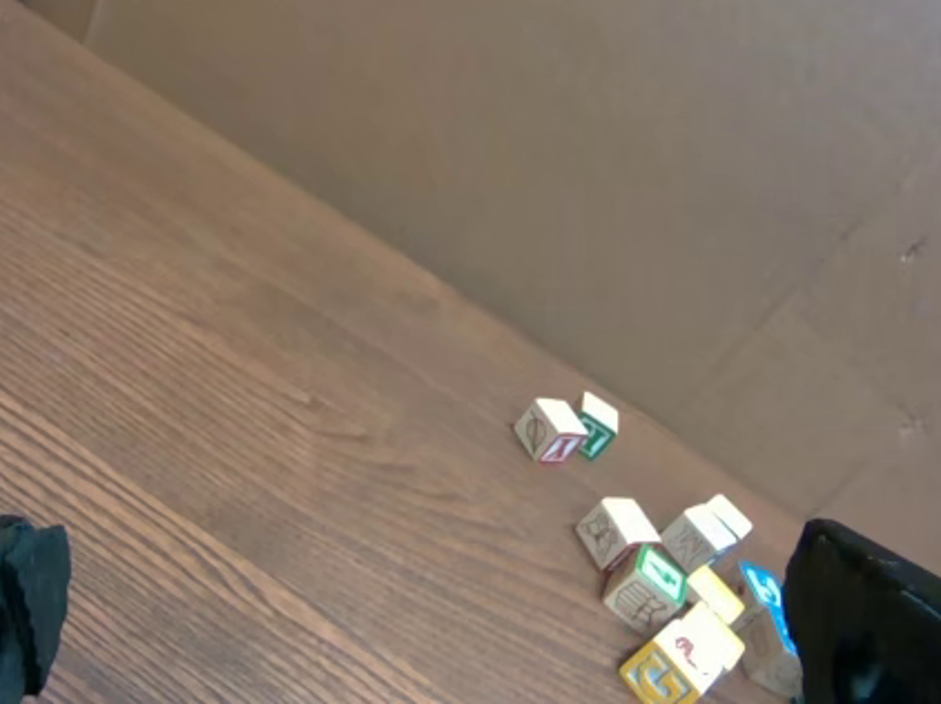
check: width of the white picture cube located at column 616, row 529 < 4.8cm? True or false?
Answer: True
what depth is the blue-faced cube located at column 598, row 413 at
No need to be exact. Tell me briefly.
Answer: It's roughly 51cm from the lens.
